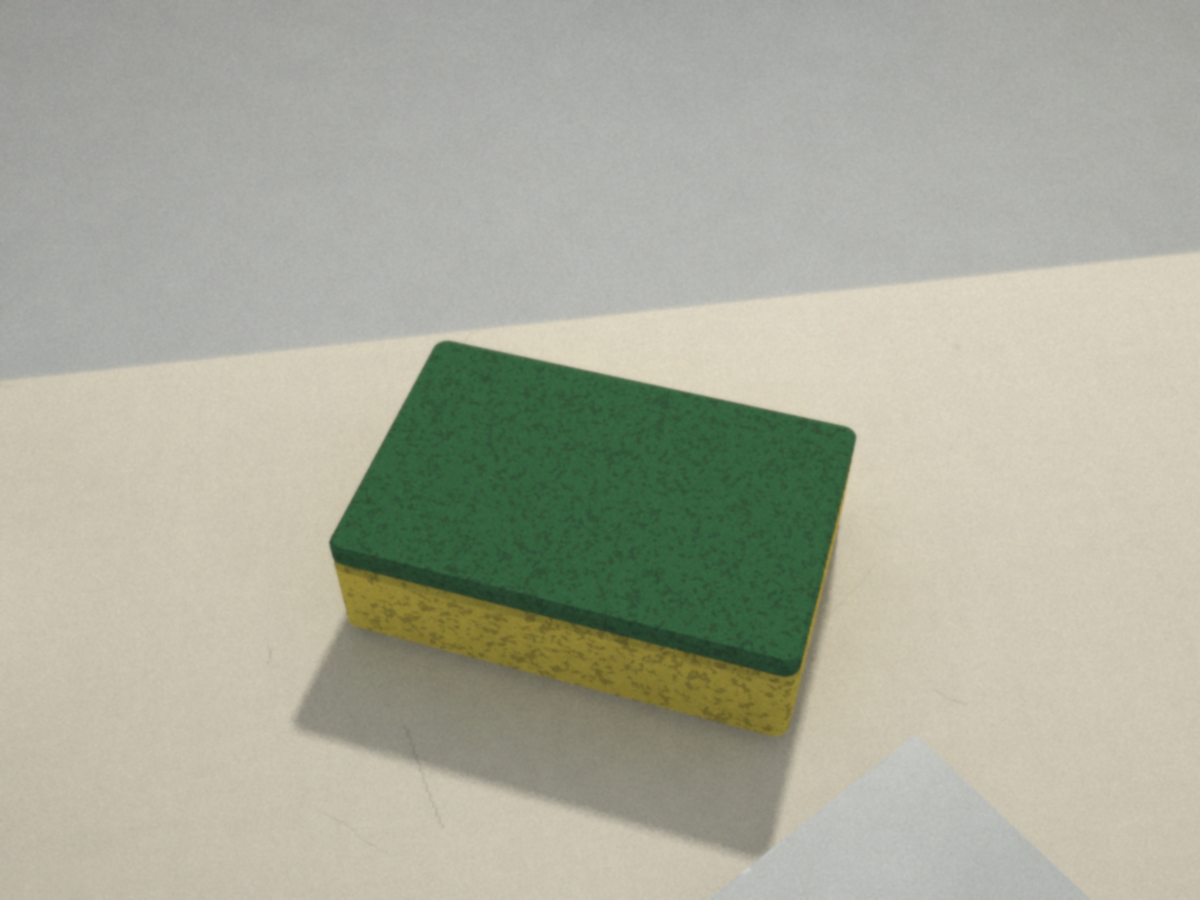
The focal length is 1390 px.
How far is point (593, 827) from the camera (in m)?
0.292
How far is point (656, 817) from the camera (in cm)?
29.3
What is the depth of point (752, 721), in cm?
30.1
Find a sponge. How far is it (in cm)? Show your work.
Pixel: (599, 533)
Edges: (366, 473), (823, 584)
Size in pixels = √((823 - 366)² + (584 - 473)²) = 470 px
Physical size ≈ 10.5 cm
Distance from the camera = focal length × physical size / size in pixels = 1390 × 10.5 / 470 = 31.1 cm
